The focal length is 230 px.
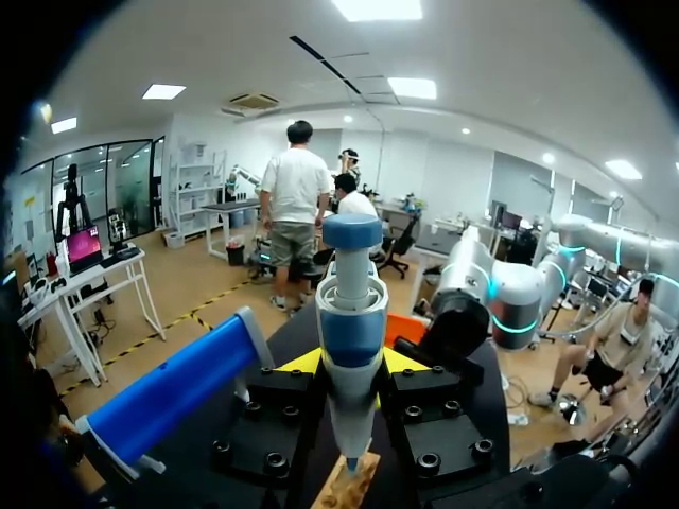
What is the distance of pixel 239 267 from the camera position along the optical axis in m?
2.76

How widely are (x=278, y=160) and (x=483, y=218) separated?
467.5cm

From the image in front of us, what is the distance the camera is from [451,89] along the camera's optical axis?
1986mm

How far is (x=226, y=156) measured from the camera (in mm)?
3934

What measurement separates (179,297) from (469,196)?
5.52 meters

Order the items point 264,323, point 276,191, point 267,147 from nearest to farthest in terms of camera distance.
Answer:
point 276,191
point 264,323
point 267,147

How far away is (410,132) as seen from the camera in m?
4.36

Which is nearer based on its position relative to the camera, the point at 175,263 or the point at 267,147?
the point at 175,263

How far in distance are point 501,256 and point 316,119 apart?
5054 mm

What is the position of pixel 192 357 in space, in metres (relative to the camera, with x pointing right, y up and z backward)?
(-0.176, -0.104, -0.191)

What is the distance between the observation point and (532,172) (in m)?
3.68

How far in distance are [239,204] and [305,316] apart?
3.00m

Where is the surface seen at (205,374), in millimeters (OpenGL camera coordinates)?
(-170, -129, -201)

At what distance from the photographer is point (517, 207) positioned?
4.12 m

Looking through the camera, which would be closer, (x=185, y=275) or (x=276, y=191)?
(x=276, y=191)

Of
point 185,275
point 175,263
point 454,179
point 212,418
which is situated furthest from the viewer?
point 454,179

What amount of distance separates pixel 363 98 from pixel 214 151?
3267 mm

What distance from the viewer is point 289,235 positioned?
169.2 cm

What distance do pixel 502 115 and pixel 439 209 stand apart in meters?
2.74

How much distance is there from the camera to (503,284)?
1.077ft

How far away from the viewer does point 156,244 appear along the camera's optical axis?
10.334 ft

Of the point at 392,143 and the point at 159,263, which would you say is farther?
the point at 392,143

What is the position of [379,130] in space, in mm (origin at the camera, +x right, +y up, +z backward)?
(705, 3226, -4703)
